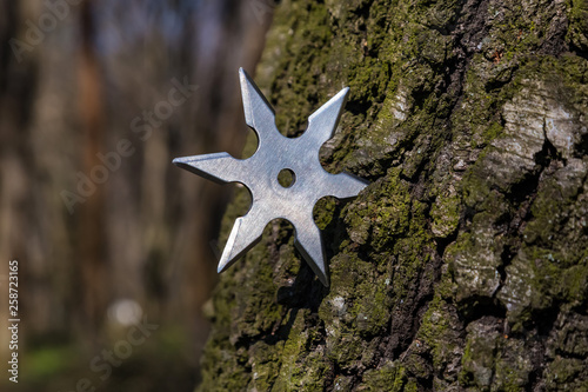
To pick up the silver metal object, how wide is it across? (in centimeters) A rough figure will do. Format: JSON

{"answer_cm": 10}

What distance is the silver metal object from the camera at? (in centimeters) A rough figure will do. Format: JSON

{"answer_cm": 33}

